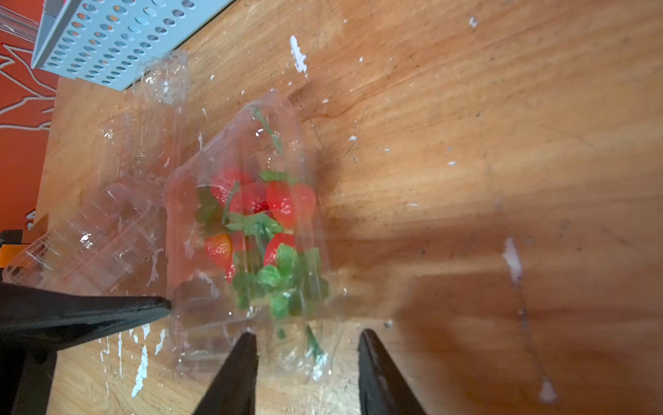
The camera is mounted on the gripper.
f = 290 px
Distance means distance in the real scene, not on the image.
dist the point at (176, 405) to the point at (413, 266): 18 centimeters
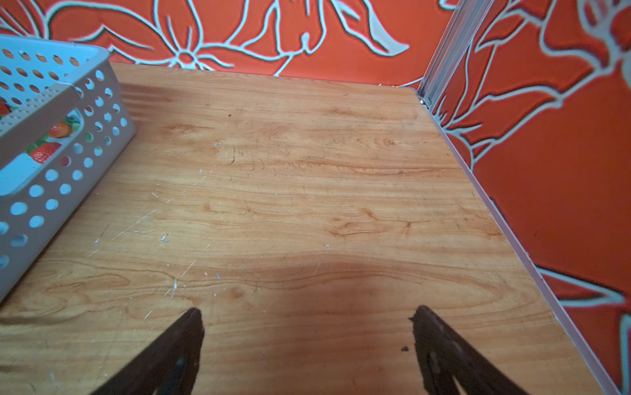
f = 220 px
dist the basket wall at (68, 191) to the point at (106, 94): 9 centimeters
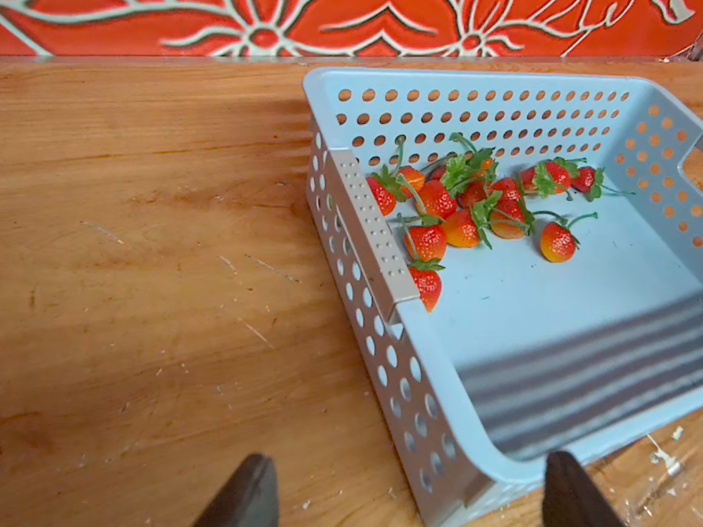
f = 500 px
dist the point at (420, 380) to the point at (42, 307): 18 centimeters
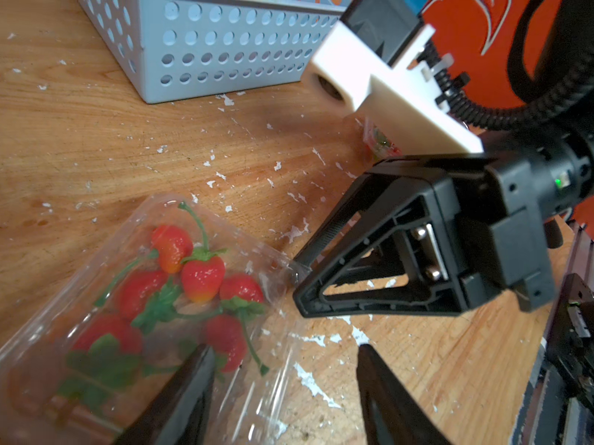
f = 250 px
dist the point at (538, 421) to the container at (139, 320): 32 centimeters
